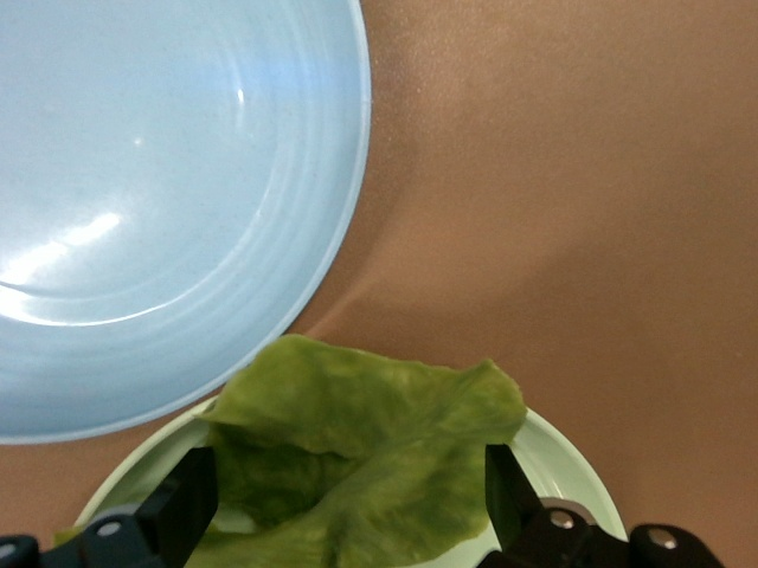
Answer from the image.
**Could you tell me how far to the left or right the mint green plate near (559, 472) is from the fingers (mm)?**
right by 72 millimeters

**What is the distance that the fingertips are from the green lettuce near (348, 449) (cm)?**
1.6 centimeters

